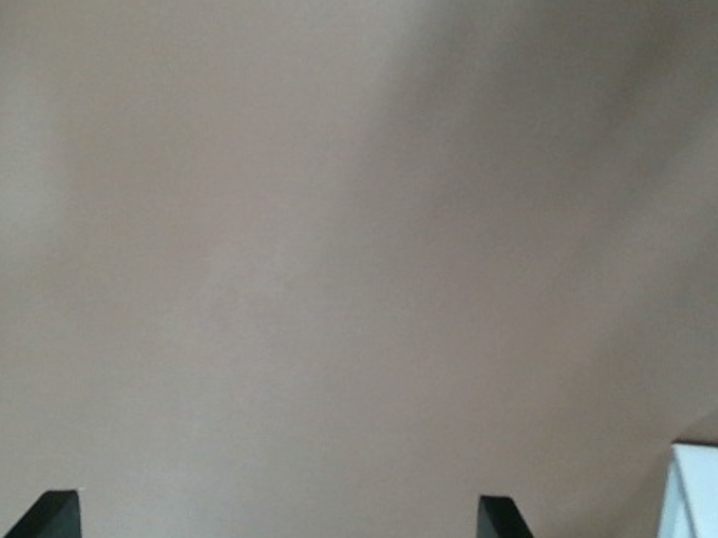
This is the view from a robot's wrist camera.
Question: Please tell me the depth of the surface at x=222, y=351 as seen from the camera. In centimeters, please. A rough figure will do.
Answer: Maybe 54 centimeters.

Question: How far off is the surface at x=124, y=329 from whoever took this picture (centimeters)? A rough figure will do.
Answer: The camera is 54 centimeters from the surface at x=124, y=329.

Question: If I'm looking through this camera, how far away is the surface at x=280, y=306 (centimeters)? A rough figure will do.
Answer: The depth is 50 centimeters.

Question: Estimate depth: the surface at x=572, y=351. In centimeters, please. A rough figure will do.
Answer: I'd estimate 47 centimeters.

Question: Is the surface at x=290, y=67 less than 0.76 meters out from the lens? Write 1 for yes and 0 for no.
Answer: 1

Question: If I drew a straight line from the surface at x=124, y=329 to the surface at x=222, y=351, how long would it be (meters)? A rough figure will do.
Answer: Roughly 0.08 meters in a straight line.

